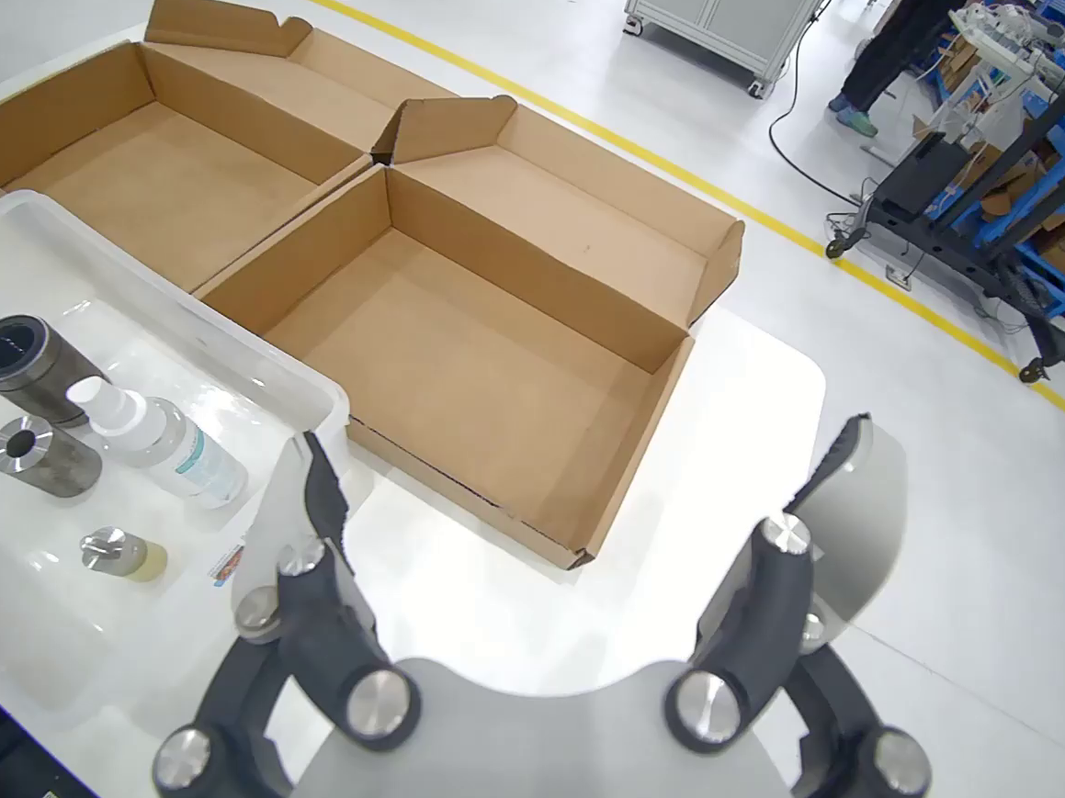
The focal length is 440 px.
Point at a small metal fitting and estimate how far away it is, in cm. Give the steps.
Position in the image: (123, 555)
Edges: (117, 577), (128, 533)
Size in the image = sqrt((128 - 117)^2 + (577 - 533)^2) = 45 px
Real size ≈ 2.6 cm
Distance = focal length * real size / size in the image = 440 * 2.6 / 45 = 25.4 cm
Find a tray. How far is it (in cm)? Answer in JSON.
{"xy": [293, 378], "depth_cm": 26.1}
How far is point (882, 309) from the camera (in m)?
1.549
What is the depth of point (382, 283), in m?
0.408
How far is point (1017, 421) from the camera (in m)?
1.427
